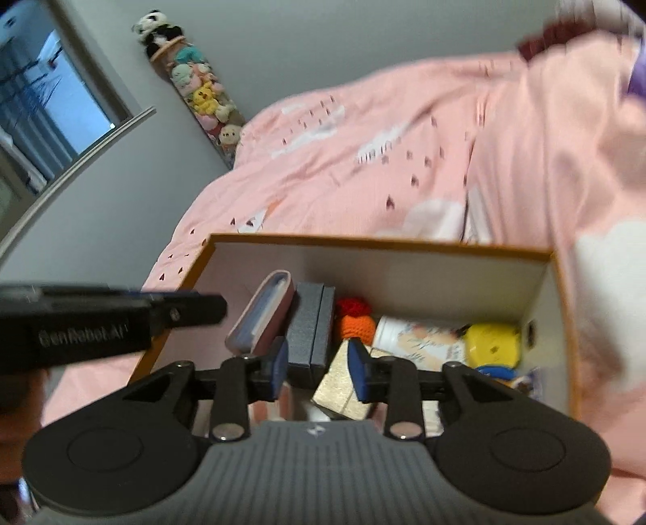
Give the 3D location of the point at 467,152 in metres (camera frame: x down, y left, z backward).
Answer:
(-0.170, -0.209, -0.368)

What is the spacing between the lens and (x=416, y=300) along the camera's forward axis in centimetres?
25.5

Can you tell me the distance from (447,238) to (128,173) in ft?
5.128

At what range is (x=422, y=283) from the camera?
0.234 metres

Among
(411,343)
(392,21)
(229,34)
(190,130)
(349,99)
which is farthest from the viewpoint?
(190,130)

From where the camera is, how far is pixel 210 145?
1.871 meters

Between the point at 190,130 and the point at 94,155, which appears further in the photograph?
the point at 190,130

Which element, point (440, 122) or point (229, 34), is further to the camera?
point (229, 34)

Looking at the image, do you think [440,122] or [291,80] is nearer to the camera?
[440,122]

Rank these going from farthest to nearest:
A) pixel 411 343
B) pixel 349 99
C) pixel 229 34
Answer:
pixel 229 34
pixel 349 99
pixel 411 343

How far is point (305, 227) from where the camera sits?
14.51 inches

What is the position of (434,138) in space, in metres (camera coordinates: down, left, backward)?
(-0.196, -0.167, -0.391)

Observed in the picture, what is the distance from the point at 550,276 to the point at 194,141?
2.035m

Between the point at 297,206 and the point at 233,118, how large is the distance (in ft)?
5.325

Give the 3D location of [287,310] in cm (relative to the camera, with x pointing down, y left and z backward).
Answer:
(3.2, 2.7, -24.5)

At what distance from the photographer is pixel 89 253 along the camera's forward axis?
3.470ft

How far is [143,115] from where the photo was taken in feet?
4.422

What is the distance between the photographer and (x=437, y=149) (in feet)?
1.239

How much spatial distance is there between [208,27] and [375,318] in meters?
2.042

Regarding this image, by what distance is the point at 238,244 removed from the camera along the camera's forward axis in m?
0.267

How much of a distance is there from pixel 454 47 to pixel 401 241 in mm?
1822

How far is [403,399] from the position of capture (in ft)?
0.232

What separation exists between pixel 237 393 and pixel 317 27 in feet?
6.336
